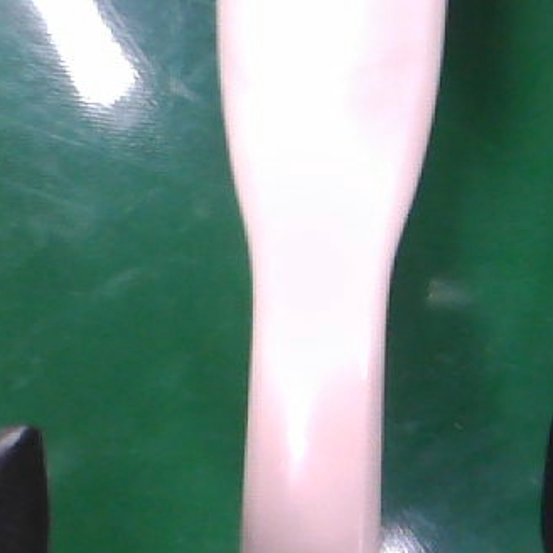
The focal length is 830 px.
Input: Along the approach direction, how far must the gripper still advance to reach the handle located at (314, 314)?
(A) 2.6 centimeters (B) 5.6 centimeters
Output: A
